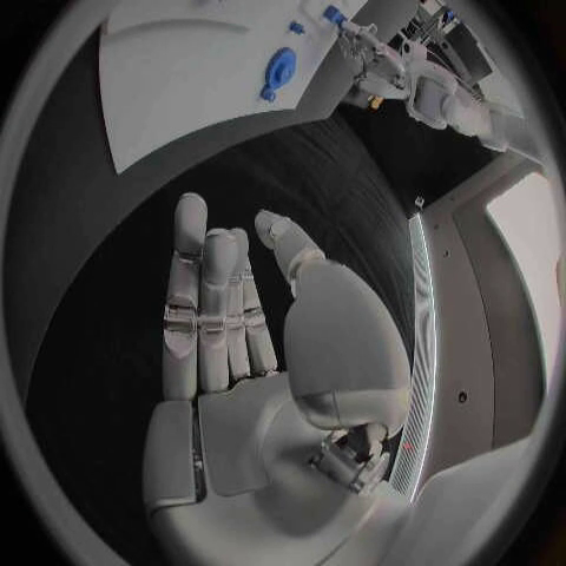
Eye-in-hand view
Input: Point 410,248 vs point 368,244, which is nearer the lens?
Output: point 368,244
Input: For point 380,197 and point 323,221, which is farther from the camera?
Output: point 380,197
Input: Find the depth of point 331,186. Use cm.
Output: 109.0
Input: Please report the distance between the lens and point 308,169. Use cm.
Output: 100.1
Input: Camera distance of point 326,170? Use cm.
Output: 111.0
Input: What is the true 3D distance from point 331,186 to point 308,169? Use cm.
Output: 22.2
